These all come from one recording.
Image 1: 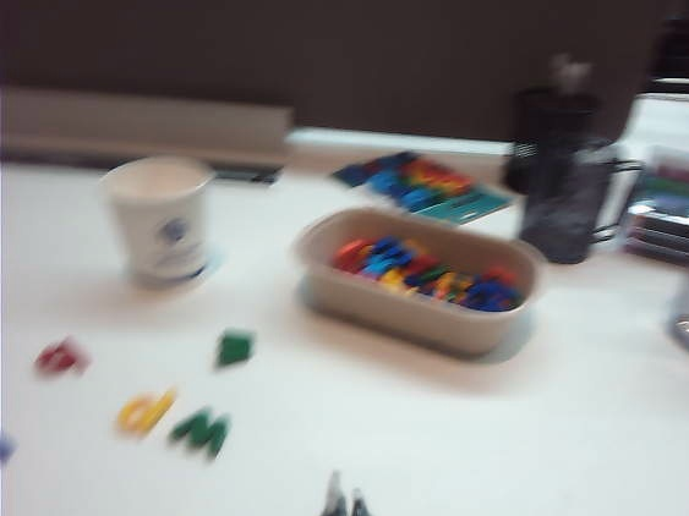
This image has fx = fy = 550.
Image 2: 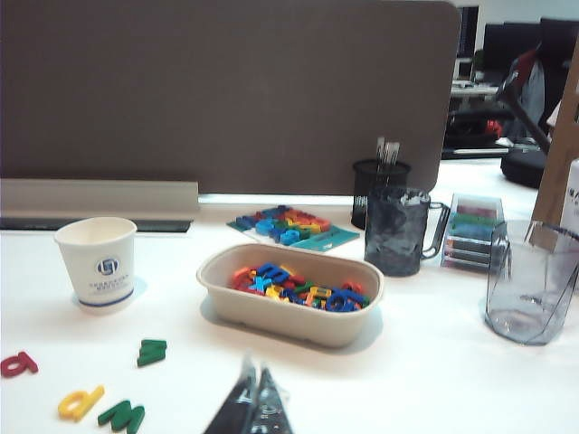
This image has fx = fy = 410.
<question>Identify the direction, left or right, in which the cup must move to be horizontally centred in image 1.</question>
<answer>right</answer>
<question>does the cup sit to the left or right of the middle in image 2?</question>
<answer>left</answer>
